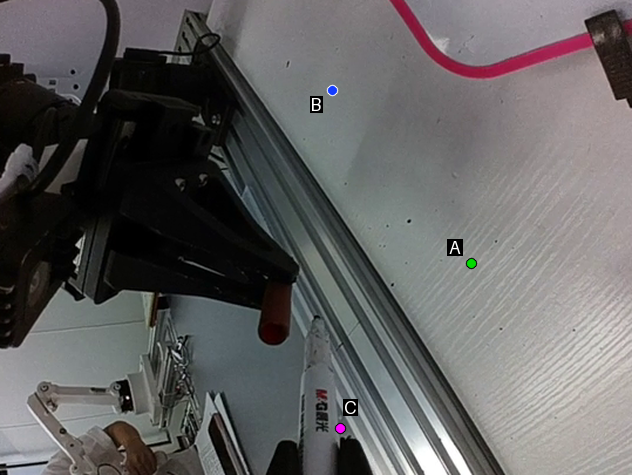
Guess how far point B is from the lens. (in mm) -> 317
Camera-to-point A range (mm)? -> 216
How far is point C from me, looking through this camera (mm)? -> 305
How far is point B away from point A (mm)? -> 184
